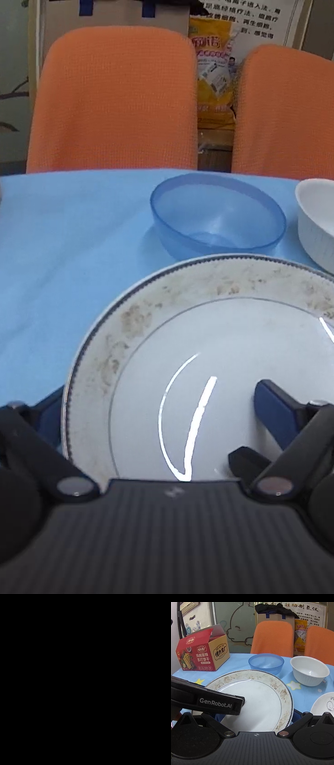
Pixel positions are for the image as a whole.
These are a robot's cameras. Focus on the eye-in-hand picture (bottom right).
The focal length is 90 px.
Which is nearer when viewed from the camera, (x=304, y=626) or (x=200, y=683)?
(x=200, y=683)

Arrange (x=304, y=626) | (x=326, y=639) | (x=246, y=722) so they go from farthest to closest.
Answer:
(x=304, y=626) → (x=326, y=639) → (x=246, y=722)

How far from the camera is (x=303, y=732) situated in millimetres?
51

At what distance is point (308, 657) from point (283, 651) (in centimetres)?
48.1

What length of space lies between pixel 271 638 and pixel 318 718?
75.1 centimetres

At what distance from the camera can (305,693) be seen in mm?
196

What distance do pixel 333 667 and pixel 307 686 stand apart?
8.42 inches

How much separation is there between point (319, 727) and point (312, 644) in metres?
0.783

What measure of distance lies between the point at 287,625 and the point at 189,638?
2.241 ft

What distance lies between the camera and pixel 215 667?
30.9cm

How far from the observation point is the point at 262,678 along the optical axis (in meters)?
0.181

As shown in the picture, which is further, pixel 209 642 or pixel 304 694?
pixel 209 642

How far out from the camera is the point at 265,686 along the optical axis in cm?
17.3

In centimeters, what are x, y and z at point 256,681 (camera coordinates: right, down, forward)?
(0.7, -0.5, 18.7)

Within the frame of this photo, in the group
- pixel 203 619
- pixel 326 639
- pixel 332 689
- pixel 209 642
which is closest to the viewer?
pixel 332 689

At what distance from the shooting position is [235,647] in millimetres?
1469

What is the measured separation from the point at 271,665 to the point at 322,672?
0.531 feet

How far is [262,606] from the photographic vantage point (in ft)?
2.594

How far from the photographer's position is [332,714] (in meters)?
0.133

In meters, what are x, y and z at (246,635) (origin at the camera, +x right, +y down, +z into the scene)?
(-0.098, -0.719, 1.285)

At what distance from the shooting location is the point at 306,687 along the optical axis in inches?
8.29

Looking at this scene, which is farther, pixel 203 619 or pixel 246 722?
pixel 203 619

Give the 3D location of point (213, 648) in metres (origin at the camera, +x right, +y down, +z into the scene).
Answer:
(-0.133, -0.117, 0.284)
